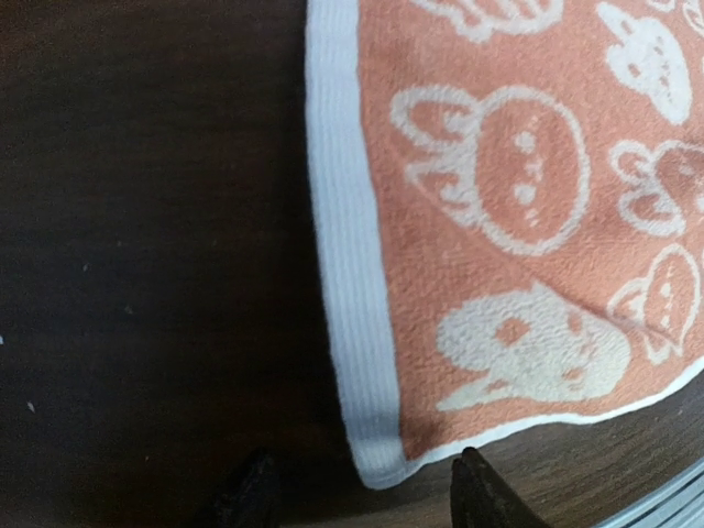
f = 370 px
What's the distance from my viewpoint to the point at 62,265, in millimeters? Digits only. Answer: 75
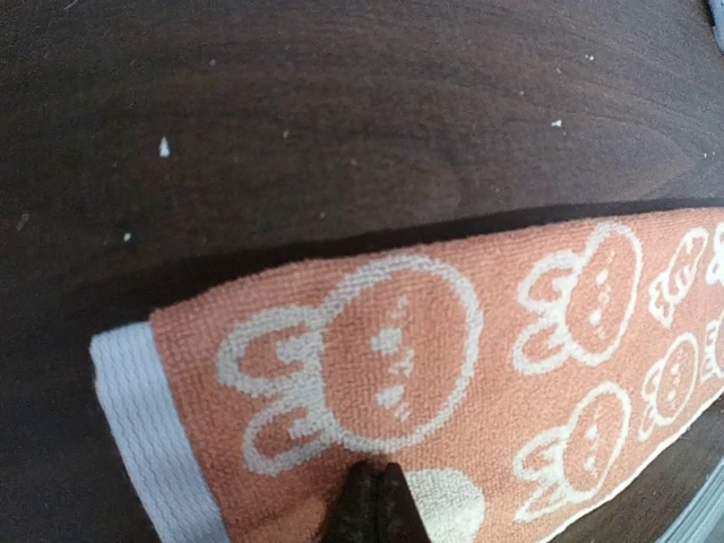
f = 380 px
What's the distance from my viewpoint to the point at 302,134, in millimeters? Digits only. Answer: 85
